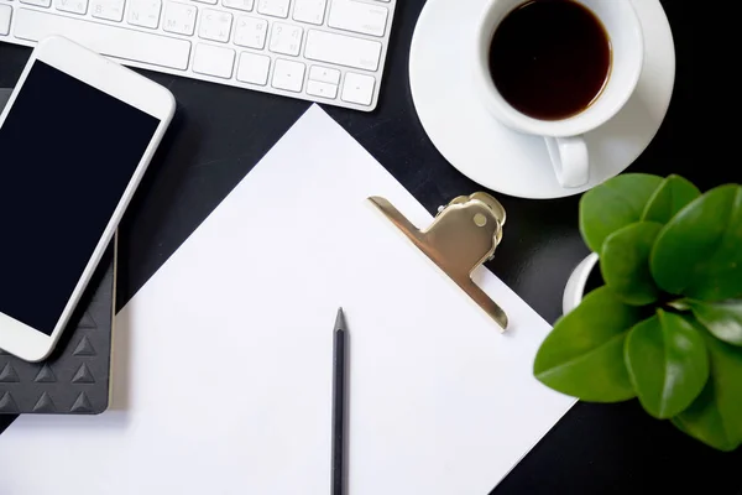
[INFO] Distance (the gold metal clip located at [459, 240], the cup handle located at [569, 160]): 0.089 metres
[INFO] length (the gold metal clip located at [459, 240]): 0.097 metres
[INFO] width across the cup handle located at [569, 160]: 0.016 metres
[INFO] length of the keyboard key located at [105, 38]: 0.093 metres
